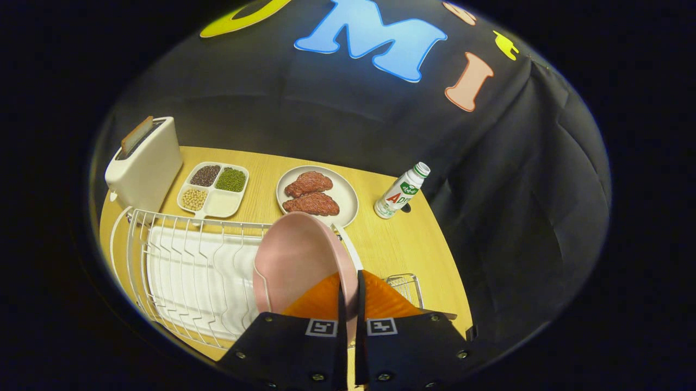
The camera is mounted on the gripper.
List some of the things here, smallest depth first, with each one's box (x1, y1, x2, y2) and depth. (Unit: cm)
- white divided plate: [177, 162, 249, 219], 28.7 cm
- metal wire basket: [384, 273, 424, 309], 36.6 cm
- white bottle: [374, 162, 430, 219], 39.7 cm
- cooked steak: [282, 192, 340, 216], 40.0 cm
- cooked steak: [285, 171, 333, 198], 43.3 cm
- white divided plate: [276, 166, 359, 227], 47.5 cm

